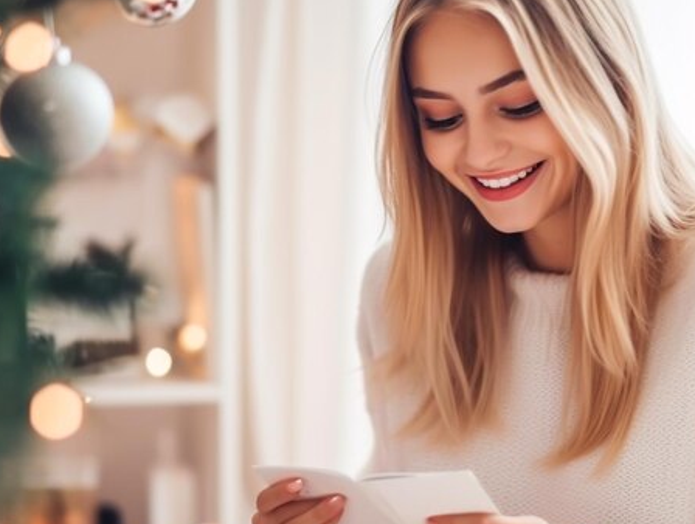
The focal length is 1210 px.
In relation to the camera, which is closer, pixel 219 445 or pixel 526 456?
pixel 526 456

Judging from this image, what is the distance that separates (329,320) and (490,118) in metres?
0.83

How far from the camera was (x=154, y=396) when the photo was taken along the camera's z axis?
1786mm

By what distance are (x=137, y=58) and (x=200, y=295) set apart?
503 millimetres

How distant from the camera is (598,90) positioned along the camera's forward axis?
3.81ft

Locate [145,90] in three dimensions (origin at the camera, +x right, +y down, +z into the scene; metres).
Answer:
(-0.35, -0.30, 2.10)

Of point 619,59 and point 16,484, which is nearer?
point 16,484

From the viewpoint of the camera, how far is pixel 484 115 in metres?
1.19

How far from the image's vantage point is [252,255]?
1.99 m

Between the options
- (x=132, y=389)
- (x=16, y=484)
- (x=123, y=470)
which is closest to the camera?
(x=16, y=484)

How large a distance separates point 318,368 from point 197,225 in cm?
32

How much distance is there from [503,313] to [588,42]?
0.35 meters

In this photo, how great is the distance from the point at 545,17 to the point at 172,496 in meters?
1.08

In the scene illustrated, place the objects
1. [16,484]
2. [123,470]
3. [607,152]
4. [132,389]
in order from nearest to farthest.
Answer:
[16,484], [607,152], [132,389], [123,470]

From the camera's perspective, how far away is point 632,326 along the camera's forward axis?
48.7 inches

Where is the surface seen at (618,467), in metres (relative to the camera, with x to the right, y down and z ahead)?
(0.27, 0.21, 1.20)

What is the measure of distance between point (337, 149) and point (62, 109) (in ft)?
3.91

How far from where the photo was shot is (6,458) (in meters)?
0.71

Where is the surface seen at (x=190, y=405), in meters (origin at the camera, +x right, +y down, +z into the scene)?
(-0.28, 0.25, 2.12)

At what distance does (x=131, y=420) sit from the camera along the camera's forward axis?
2.11m

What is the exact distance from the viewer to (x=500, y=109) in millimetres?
1195

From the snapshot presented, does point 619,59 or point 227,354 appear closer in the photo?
point 619,59

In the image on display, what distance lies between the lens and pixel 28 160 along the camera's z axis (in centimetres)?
76
